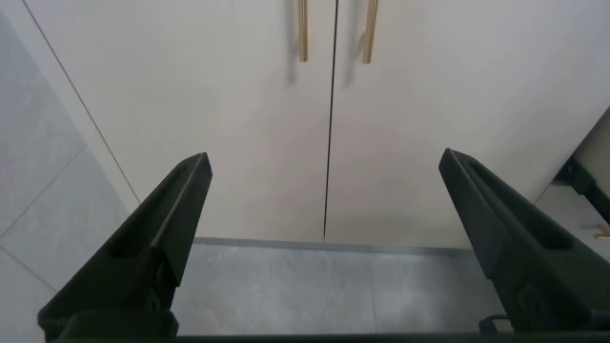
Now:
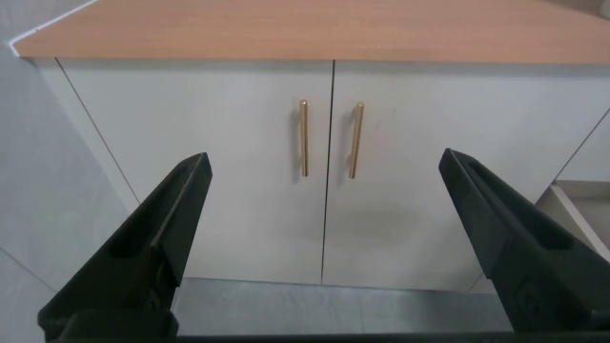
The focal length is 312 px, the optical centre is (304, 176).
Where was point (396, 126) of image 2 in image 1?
out of view
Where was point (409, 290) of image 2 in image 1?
[426, 251]
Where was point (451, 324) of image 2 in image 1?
[477, 293]
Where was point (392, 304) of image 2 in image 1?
[407, 271]
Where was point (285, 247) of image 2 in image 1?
[280, 187]
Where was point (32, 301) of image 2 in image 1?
out of view
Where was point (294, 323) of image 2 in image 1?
[292, 292]
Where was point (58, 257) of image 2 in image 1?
out of view
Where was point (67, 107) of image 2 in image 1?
out of view
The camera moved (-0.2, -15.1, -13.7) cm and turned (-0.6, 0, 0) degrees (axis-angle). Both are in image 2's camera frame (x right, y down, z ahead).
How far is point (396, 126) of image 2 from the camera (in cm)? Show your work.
In image 1: out of view, so can't triangulate
Depth ≈ 48.0 cm
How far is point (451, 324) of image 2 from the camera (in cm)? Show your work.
In image 1: (477, 293)
Lens distortion: small
Without the rotation = (477, 293) rotated by (0.6, 0, 0) degrees = (476, 289)
Disparity in y = 289 - 324 = -35 px
Pixels from centre = 289 - 176 = 113 px
Depth = (focal length · move down - pixels from centre · move ahead) / disparity = (312 · (-15.1) - 113 · (-13.7)) / (-35) = (-4711.2 - (-1548.1)) / (-35) = -3163.1 / (-35) = 90.4 cm
